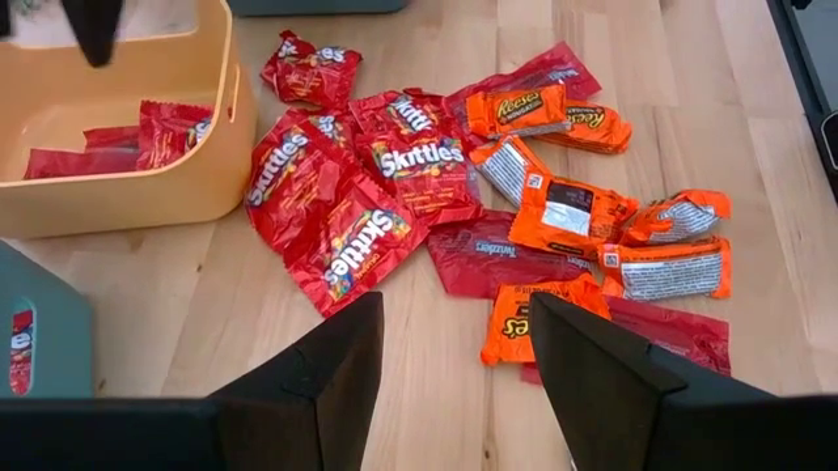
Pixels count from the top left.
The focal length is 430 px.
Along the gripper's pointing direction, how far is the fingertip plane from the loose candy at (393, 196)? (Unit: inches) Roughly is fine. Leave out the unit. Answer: 7
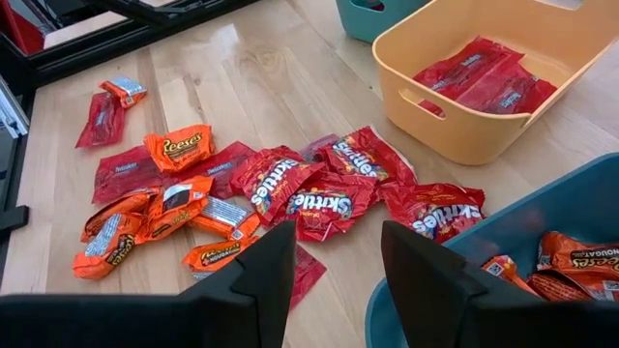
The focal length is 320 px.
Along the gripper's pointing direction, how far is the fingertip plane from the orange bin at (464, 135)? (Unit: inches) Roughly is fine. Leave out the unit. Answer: 6
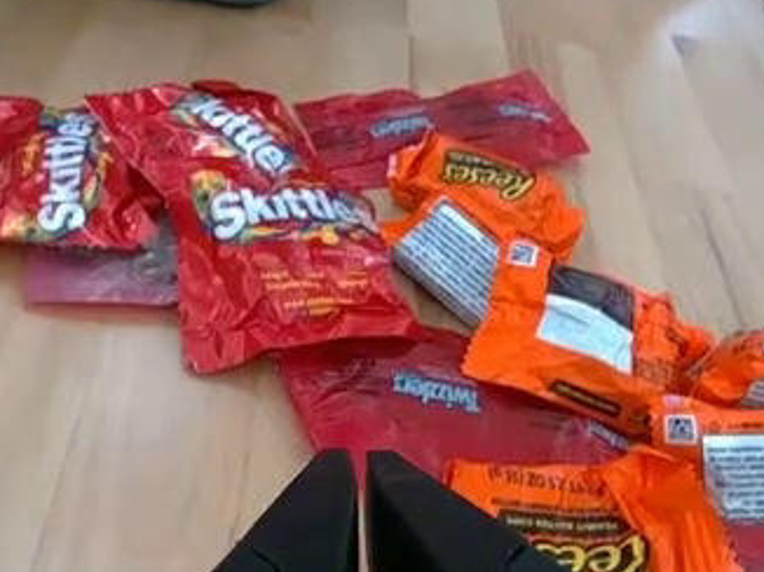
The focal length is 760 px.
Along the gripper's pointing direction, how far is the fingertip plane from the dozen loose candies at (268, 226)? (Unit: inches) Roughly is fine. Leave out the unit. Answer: 5
